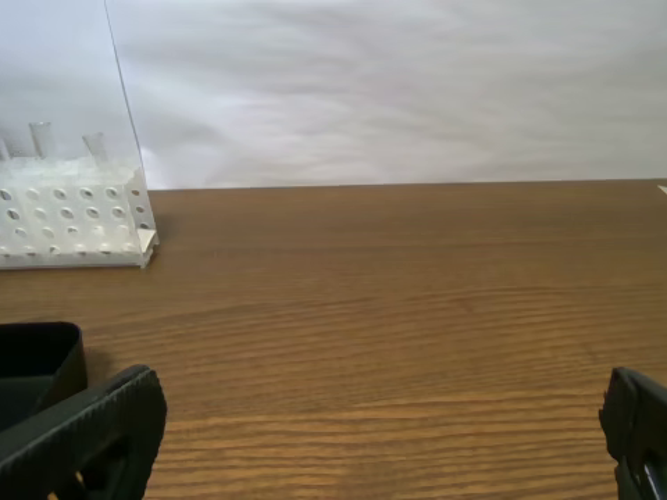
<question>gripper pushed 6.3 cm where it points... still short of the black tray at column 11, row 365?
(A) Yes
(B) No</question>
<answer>A</answer>
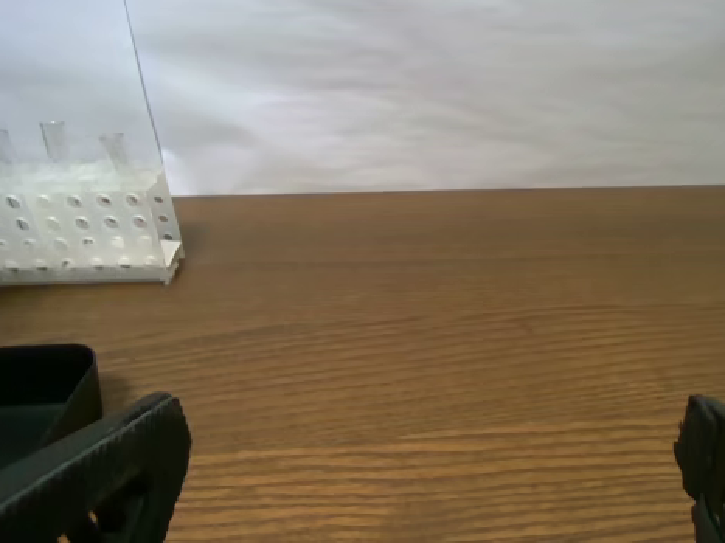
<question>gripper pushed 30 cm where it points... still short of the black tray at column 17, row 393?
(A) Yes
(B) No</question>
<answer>B</answer>
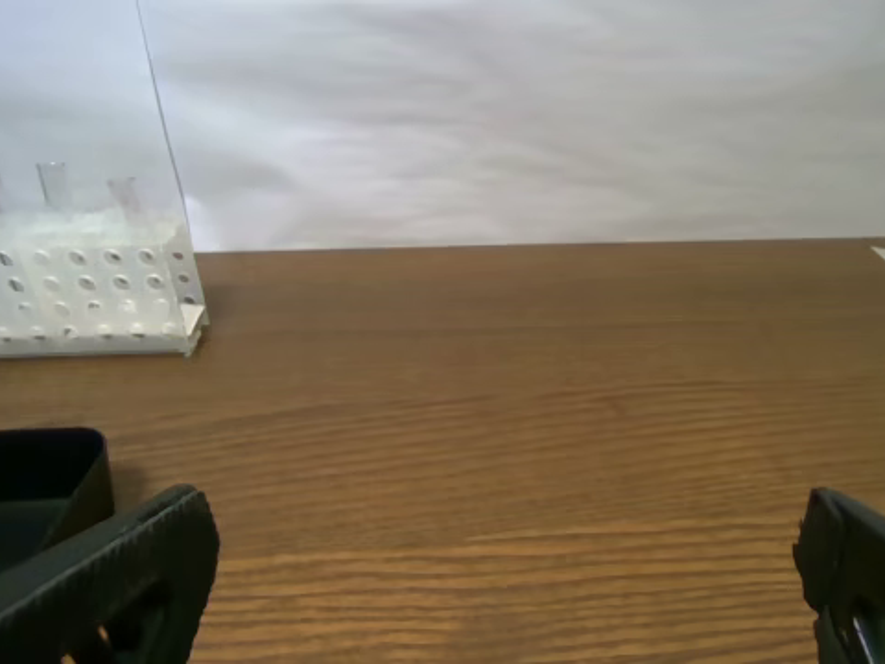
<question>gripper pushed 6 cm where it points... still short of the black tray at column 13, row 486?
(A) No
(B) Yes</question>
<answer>B</answer>
